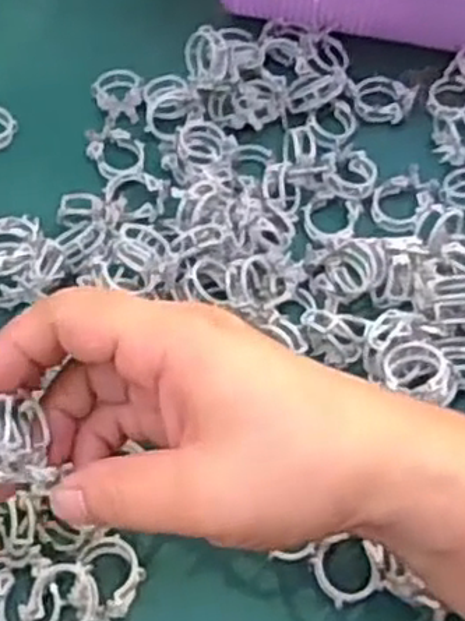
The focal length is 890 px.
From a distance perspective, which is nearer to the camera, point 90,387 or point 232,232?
point 90,387

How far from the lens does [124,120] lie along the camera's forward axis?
1.469 ft

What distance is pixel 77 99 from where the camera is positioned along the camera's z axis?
47.0cm

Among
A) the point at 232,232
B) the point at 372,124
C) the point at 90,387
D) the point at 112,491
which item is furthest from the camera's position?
the point at 372,124

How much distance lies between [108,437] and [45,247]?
4.24 inches

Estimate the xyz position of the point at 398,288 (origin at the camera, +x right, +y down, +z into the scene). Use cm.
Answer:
(7.0, -1.1, 39.4)

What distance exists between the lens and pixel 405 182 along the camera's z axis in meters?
0.436

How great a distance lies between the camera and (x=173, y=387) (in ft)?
0.847

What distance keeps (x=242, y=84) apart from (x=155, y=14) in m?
0.088

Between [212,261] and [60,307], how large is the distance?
13.6 centimetres

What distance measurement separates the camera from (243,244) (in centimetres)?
39.3

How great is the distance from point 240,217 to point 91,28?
0.577 feet

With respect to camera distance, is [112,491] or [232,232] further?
[232,232]

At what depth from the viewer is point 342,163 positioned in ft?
1.434

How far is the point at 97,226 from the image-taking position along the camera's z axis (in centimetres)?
40.3

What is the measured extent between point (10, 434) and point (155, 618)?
110 mm

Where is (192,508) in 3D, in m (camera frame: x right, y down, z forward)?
(-0.012, 0.054, 0.254)

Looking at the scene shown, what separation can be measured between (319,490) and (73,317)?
85 mm

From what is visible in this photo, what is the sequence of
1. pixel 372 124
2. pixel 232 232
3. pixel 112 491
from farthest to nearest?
pixel 372 124 > pixel 232 232 > pixel 112 491

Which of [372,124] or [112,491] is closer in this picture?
[112,491]

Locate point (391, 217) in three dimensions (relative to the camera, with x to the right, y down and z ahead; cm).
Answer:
(7.5, -4.6, 43.4)

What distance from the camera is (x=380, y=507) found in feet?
0.852

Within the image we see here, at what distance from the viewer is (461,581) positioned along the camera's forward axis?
27.9cm
